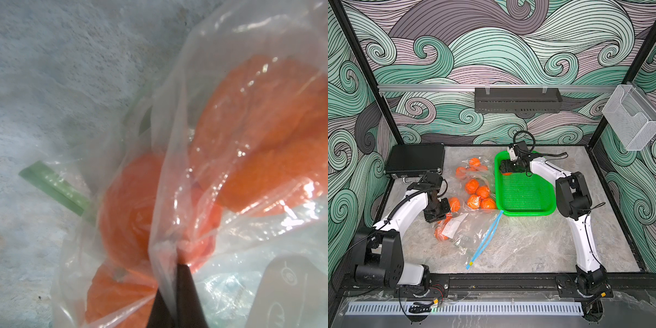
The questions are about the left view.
How far off is the green strip @ column 55, row 184 from whoever took this picture (centimetres)?
14.1
I'd like to know the distance between the point at column 6, row 315 and the green strip @ column 55, row 184. [centimetres]
14.7
What's the z-distance of the point at column 44, row 94 from the camera (centimetres)?
12.0
